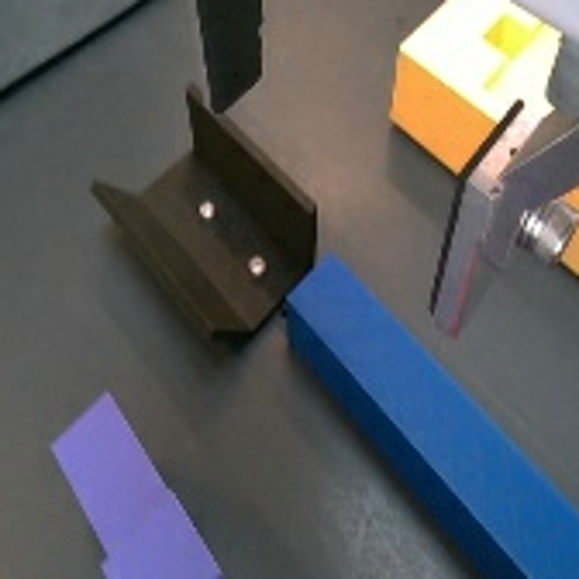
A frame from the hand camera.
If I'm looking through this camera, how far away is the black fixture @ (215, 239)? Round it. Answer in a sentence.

The black fixture @ (215, 239) sits 37 cm from the camera.

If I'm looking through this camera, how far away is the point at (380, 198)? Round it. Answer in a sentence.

The point at (380, 198) sits 39 cm from the camera.

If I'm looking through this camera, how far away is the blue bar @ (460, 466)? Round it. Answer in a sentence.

The blue bar @ (460, 466) sits 26 cm from the camera.

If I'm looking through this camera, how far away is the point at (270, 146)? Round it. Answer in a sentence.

The point at (270, 146) sits 41 cm from the camera.

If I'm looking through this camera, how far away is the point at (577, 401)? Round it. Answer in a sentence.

The point at (577, 401) sits 32 cm from the camera.

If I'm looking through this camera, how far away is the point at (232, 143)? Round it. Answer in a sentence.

The point at (232, 143) sits 35 cm from the camera.

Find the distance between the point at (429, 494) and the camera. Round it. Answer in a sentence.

The camera is separated from the point at (429, 494) by 28 cm.

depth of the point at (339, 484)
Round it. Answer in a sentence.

The distance from the camera to the point at (339, 484) comes out to 30 cm.

